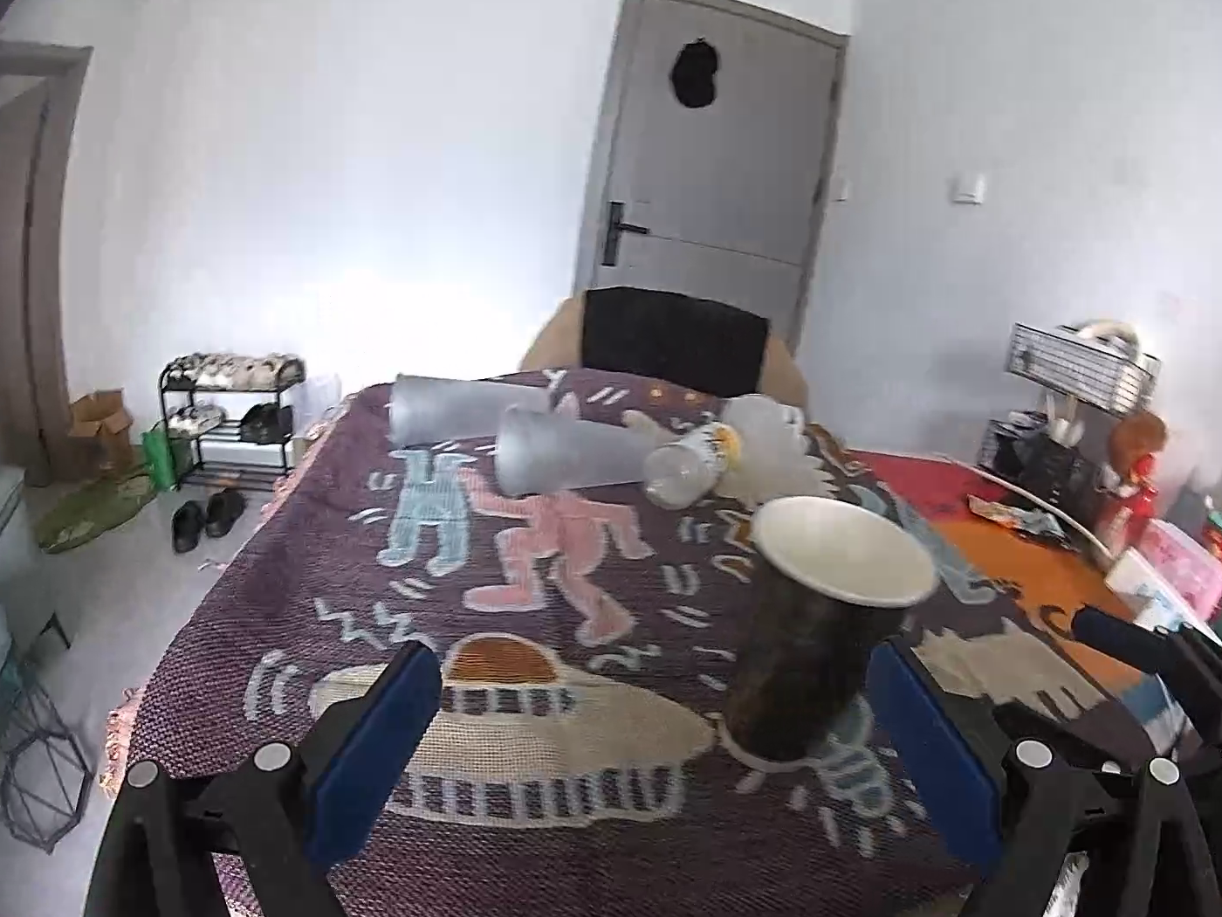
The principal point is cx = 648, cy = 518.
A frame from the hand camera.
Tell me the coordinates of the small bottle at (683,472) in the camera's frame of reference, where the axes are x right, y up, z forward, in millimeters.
[29, 21, 502]
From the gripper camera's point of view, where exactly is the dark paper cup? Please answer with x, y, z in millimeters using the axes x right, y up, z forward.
[75, -45, 197]
